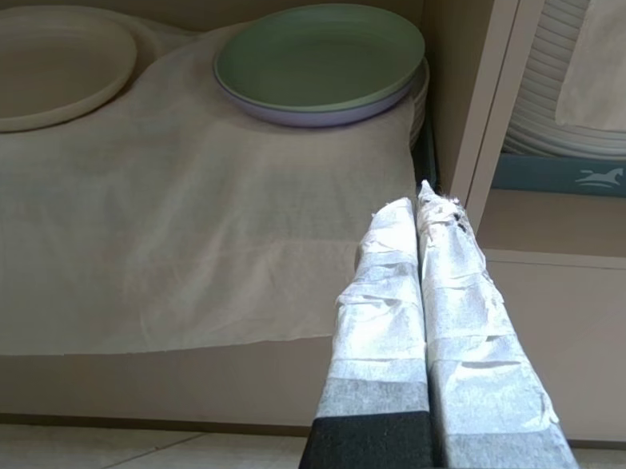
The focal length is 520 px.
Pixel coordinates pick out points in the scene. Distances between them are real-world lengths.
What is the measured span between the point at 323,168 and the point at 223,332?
0.595 feet

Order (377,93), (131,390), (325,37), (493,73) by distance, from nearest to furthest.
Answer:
1. (493,73)
2. (377,93)
3. (325,37)
4. (131,390)

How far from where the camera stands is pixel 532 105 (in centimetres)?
43.2

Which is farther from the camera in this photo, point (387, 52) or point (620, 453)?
point (620, 453)

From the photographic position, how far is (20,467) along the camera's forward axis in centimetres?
73.8

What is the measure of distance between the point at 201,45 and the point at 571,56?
354mm

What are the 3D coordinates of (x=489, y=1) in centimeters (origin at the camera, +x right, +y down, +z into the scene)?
(10.2, -13.5, 28.9)

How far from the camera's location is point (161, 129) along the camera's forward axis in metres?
0.477

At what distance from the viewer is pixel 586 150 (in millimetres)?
452

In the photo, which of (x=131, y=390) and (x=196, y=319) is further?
(x=131, y=390)

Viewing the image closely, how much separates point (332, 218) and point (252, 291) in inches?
3.82

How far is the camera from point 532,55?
39.9 centimetres

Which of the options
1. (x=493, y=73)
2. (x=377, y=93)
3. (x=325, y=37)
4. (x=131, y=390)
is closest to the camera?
(x=493, y=73)

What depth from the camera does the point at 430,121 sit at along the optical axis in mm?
463

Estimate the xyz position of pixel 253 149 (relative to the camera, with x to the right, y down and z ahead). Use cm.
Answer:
(-4.7, -7.0, 43.2)

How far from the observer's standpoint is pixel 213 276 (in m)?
0.458

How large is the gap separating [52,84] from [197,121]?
15.9 centimetres

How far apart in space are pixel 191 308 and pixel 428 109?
281mm

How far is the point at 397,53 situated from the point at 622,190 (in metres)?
0.257

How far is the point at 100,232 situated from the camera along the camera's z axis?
463 mm

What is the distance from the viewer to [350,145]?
420 mm

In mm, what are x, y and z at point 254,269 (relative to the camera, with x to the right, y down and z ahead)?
(-48, 30, 453)

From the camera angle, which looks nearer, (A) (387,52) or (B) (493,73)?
(B) (493,73)
